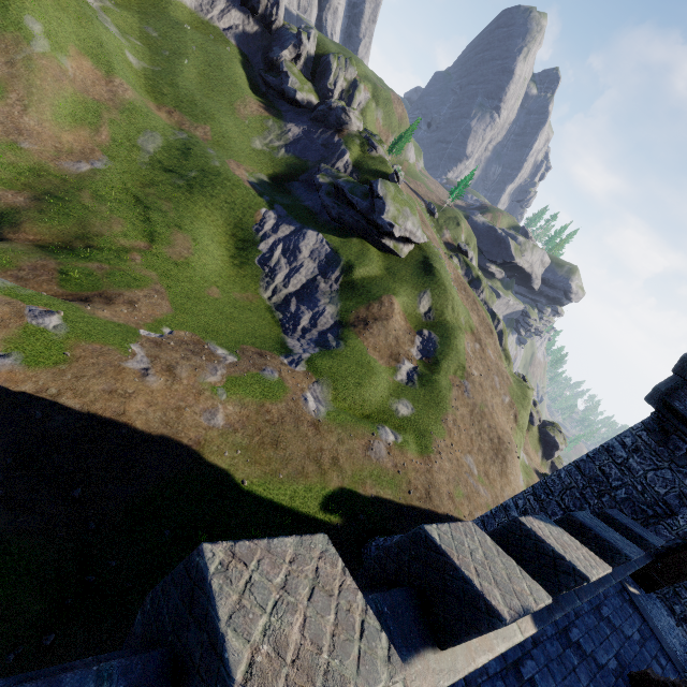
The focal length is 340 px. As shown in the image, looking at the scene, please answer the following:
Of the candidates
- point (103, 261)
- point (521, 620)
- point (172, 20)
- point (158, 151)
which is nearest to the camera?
point (521, 620)

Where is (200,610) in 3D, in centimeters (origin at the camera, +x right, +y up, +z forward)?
(-103, -192, 247)

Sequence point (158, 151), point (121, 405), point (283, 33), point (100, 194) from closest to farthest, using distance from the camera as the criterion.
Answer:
point (121, 405) → point (100, 194) → point (158, 151) → point (283, 33)

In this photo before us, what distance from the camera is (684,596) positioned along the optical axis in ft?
50.7

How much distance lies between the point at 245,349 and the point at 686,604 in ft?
96.2

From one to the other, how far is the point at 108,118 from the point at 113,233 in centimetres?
1708

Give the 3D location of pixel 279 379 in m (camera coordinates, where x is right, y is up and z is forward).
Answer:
(-4.90, -2.76, 26.33)

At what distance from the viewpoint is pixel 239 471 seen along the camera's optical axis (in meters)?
18.3

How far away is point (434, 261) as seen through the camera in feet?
165

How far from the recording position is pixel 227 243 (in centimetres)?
4038

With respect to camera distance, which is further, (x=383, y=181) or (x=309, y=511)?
(x=383, y=181)

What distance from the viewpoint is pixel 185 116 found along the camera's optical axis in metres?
46.5

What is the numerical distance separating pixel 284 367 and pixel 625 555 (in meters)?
23.9

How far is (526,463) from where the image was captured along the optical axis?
156ft

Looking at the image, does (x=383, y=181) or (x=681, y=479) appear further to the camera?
(x=383, y=181)

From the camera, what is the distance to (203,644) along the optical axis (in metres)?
2.32

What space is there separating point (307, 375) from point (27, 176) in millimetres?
30148

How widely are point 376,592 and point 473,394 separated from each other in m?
37.9

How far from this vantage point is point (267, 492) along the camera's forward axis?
18.4m

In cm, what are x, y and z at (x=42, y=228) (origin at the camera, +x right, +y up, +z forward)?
(-2469, 946, 2817)

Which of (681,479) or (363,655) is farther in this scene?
(681,479)

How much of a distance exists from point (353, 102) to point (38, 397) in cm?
7025

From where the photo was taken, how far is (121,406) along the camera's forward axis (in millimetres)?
16953
